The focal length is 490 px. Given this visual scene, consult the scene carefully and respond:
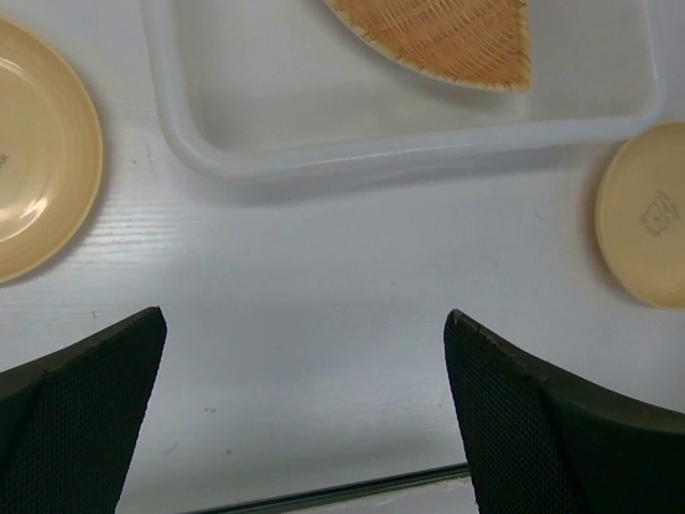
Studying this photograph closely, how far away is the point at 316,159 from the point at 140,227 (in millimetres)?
169

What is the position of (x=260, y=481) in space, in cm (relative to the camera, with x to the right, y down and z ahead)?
(-7.1, 19.4, 41.3)

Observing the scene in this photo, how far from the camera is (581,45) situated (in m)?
0.44

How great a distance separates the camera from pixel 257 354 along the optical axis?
1.352 ft

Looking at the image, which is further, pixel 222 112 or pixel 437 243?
pixel 437 243

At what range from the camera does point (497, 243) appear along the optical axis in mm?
495

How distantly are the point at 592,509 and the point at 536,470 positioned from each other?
0.02 m

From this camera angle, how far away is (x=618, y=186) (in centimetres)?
54.7

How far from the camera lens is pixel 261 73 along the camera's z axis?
413mm

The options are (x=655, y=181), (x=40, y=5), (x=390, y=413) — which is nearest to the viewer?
(x=40, y=5)

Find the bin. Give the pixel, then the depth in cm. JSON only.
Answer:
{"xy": [408, 146], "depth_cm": 32.0}

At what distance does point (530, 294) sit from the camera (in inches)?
20.05

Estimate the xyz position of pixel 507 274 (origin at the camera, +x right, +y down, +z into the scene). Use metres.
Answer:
(0.166, 0.018, 0.499)

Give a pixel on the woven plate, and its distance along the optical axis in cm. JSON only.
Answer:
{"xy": [432, 16], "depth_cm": 43.7}

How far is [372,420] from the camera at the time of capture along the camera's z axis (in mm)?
448

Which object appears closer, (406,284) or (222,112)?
(222,112)

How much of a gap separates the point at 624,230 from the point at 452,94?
0.25 metres

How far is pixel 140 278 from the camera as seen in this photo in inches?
14.99

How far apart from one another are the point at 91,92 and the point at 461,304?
0.37 metres
